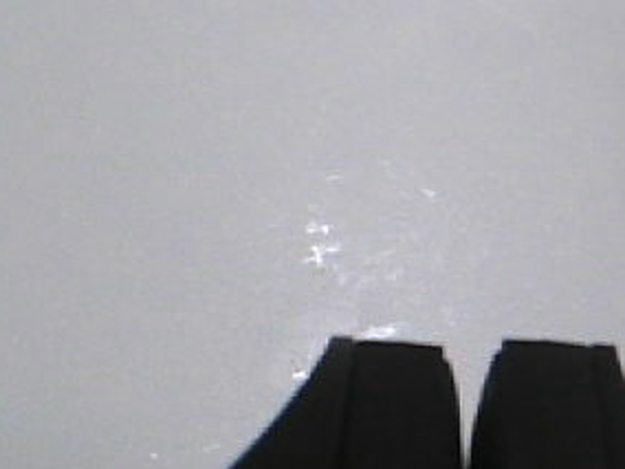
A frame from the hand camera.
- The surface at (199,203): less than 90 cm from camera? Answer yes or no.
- yes
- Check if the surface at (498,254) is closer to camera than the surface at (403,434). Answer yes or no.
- no
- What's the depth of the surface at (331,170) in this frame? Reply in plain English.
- The surface at (331,170) sits 47.4 cm from the camera.
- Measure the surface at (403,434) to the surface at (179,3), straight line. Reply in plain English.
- The actual distance between the surface at (403,434) and the surface at (179,3) is close to 48.0 cm.
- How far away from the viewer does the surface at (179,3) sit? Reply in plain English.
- The surface at (179,3) is at a depth of 55.4 cm.
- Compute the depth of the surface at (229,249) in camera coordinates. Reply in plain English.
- The camera sees the surface at (229,249) at a depth of 45.2 cm.
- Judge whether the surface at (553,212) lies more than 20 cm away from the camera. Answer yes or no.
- yes
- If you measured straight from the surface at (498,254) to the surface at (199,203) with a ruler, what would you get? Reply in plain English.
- Straight-line distance, the surface at (498,254) to the surface at (199,203): 12.9 cm.
